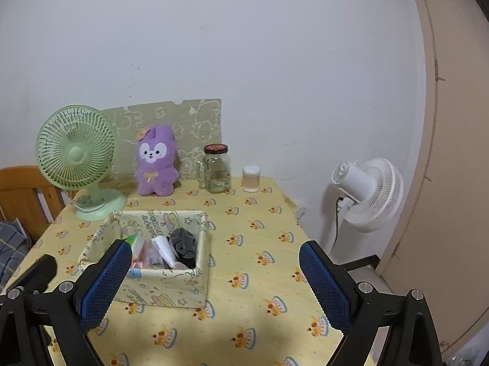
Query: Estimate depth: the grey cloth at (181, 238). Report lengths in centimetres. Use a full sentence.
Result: Looking through the camera, the grey cloth at (181, 238) is about 35.6 cm away.
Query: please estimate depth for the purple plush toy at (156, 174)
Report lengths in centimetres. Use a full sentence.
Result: The z-distance from the camera to the purple plush toy at (156, 174) is 62.7 cm.
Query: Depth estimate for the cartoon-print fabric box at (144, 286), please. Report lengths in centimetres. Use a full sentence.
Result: The depth of the cartoon-print fabric box at (144, 286) is 27.2 cm.
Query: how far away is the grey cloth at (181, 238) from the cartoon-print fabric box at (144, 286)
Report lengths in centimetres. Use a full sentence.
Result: Between the cartoon-print fabric box at (144, 286) and the grey cloth at (181, 238), the distance is 11.0 cm.
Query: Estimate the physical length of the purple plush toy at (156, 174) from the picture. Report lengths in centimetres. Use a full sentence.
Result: Based on the photo, the length of the purple plush toy at (156, 174) is estimated at 22.2 cm.
